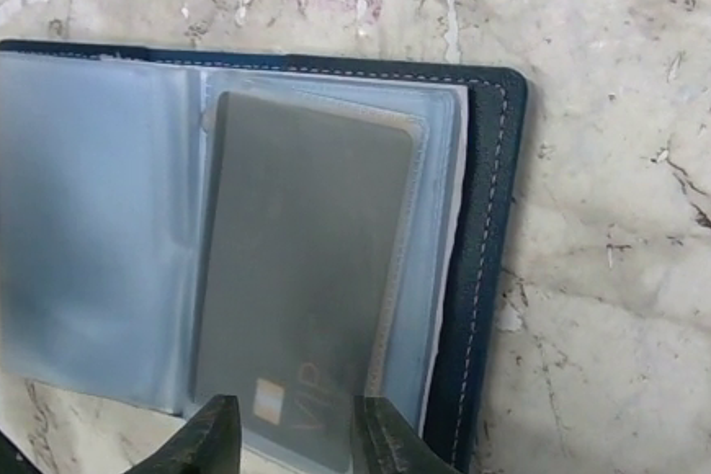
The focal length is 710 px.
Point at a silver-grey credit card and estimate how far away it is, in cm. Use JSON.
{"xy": [313, 162], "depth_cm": 16.5}
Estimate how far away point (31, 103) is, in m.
0.205
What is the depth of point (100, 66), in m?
0.190
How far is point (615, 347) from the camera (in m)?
0.148
